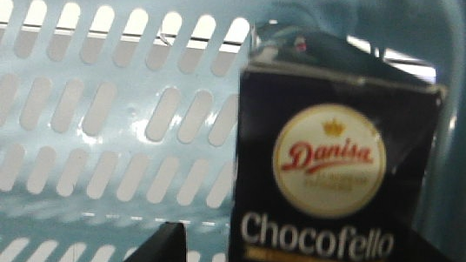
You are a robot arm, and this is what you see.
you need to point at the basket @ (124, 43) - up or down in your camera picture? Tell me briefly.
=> Up, in the image.
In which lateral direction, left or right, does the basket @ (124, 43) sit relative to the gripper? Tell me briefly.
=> I'd say left.
